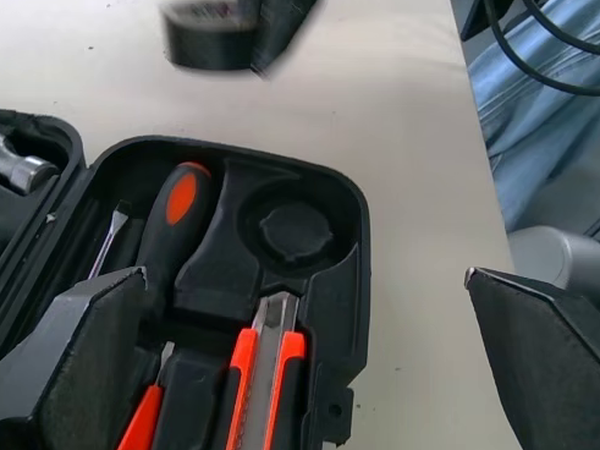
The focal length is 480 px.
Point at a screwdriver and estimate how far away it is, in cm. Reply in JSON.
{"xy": [174, 229], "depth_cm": 21.7}
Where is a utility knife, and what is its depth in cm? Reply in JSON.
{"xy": [258, 424], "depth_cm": 17.4}
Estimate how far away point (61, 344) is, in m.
0.068
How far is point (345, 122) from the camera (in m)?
0.306
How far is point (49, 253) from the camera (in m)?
0.206
